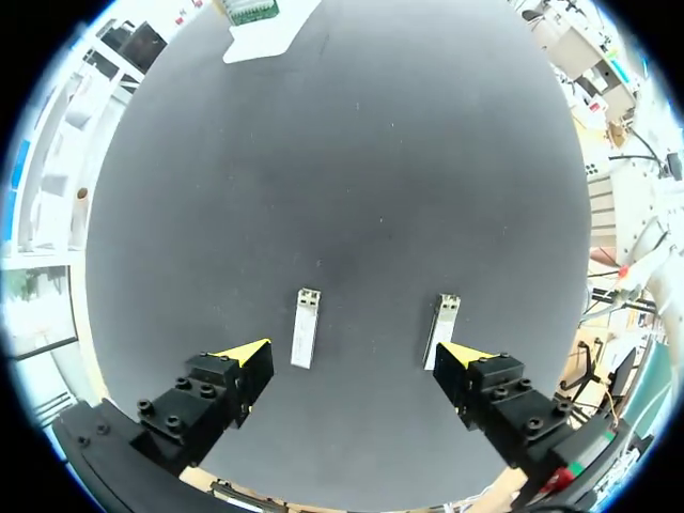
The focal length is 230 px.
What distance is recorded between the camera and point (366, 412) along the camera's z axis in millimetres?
143

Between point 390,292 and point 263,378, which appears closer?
point 263,378

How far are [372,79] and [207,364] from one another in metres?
0.219

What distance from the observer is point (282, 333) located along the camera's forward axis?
0.145m

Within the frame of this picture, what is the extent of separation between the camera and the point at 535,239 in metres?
0.143

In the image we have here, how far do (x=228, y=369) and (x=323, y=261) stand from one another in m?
0.094

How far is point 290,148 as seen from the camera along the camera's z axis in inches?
5.73

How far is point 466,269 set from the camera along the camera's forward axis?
143 mm

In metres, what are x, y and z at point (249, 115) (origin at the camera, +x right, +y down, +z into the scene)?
(-0.087, -0.123, 0.146)

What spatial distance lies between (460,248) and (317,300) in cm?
10.2

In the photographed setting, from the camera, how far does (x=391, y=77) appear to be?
144 mm

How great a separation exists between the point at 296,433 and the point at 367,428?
0.195 ft

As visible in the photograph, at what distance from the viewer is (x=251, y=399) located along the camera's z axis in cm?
7.3

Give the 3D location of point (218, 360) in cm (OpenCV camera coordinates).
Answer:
(-5.0, 3.7, 6.7)

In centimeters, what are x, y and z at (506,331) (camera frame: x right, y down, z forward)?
(12.2, 5.6, 14.2)

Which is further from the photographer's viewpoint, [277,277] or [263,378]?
[277,277]

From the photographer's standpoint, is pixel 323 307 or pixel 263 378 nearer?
pixel 263 378

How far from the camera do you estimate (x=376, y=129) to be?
0.145 meters

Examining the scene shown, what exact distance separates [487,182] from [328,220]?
0.125m

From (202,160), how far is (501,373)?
238mm

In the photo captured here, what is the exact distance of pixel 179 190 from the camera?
0.147 m
